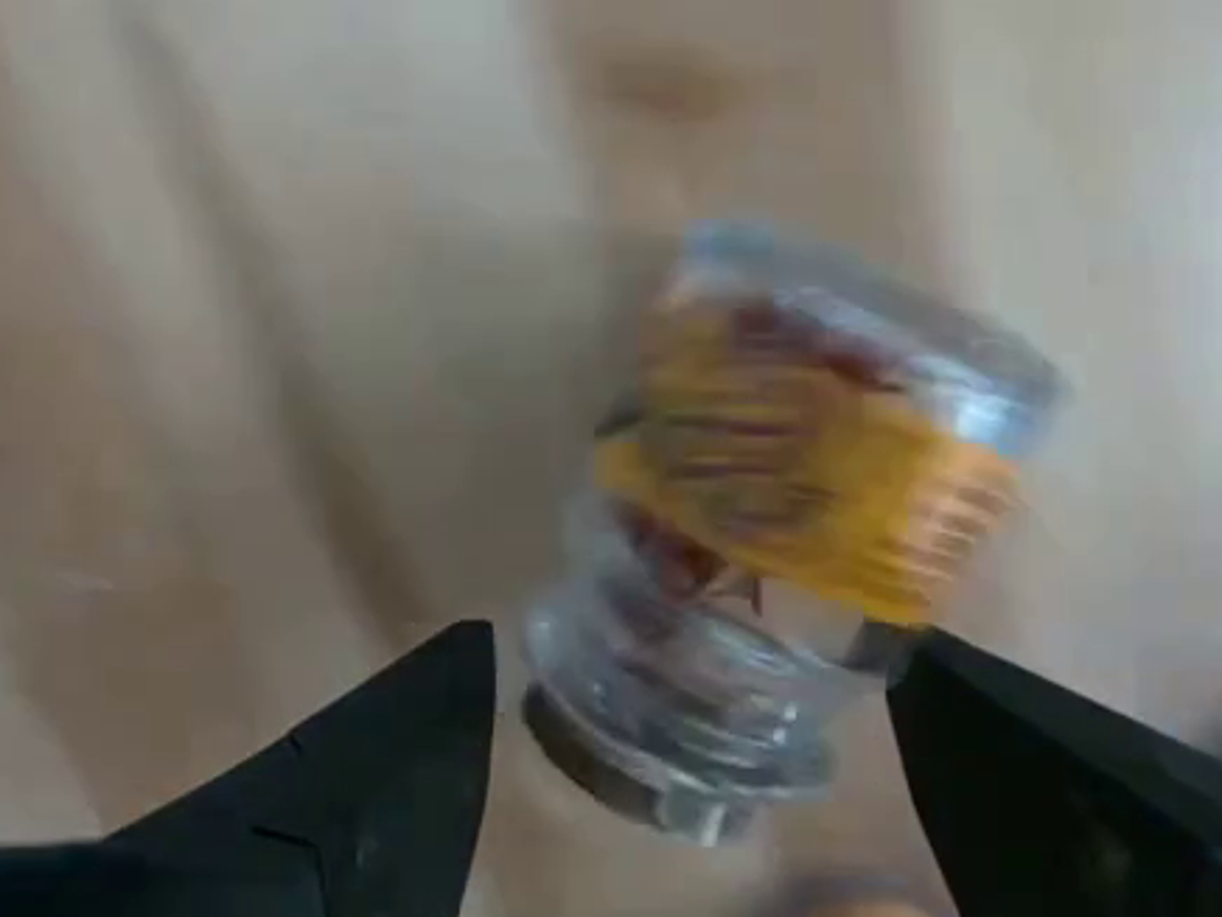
the orange-yellow label seen at (783, 458) camera range (mm): 92
the orange-yellow label seen at (783, 458) span across (mm): 21
real length of the orange-yellow label seen at (783, 458) (mm): 39
